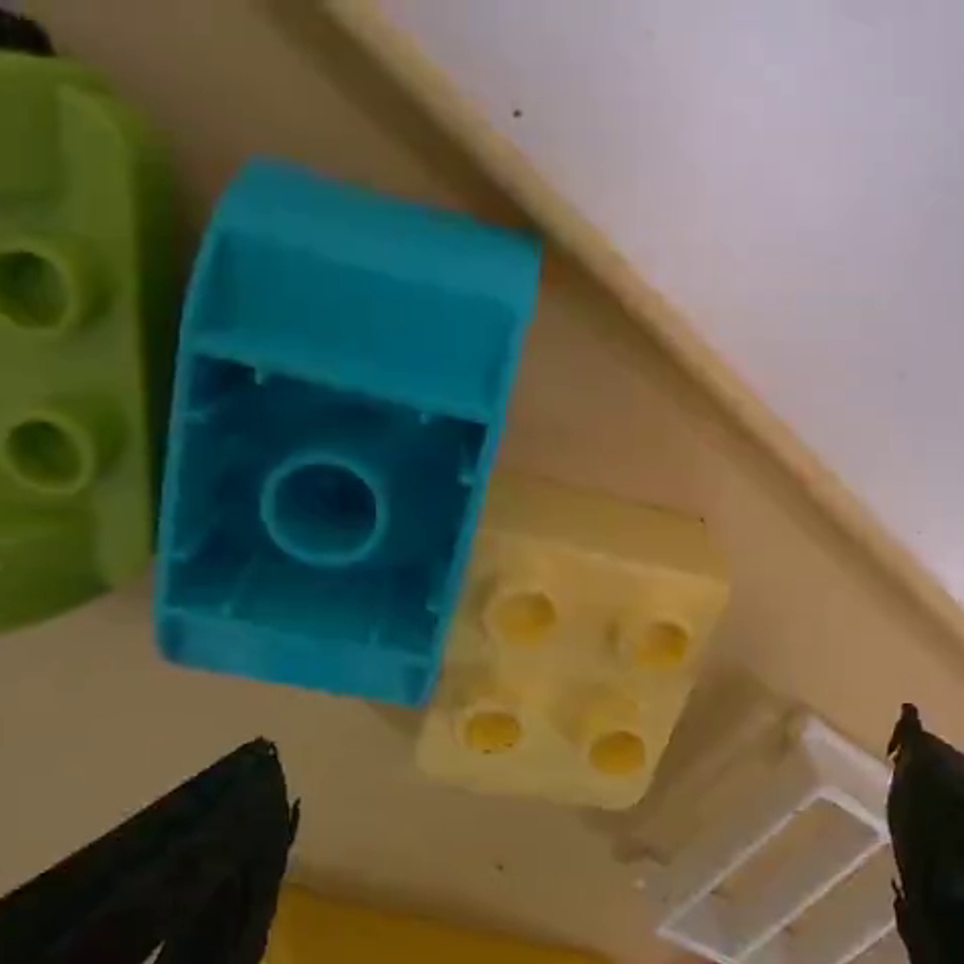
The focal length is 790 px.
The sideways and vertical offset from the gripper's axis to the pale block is 0.0 inches left and 0.6 inches up.
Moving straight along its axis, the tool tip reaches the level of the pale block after 0.3 inches.
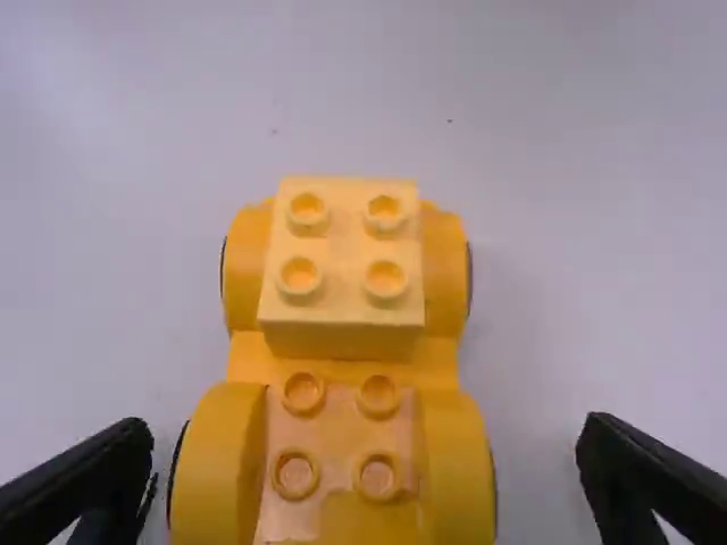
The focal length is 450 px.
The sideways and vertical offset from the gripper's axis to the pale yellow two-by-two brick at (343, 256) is 0.2 inches left and 1.5 inches up.
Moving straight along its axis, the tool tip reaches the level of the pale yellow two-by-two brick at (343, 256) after 0.5 inches.
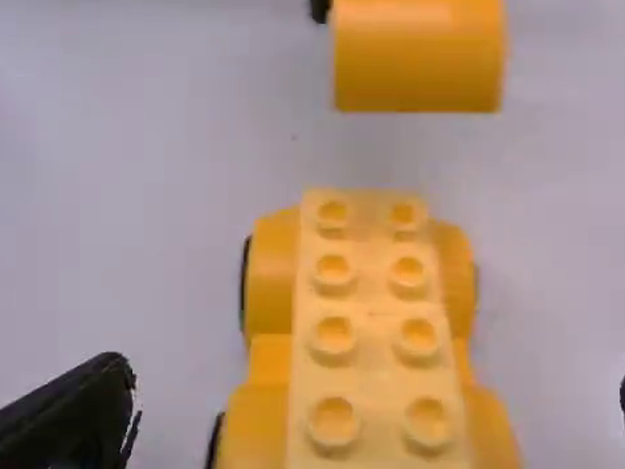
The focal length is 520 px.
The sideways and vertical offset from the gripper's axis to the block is 0.2 inches right and 2.2 inches up.
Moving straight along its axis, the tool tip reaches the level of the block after 1.0 inches.
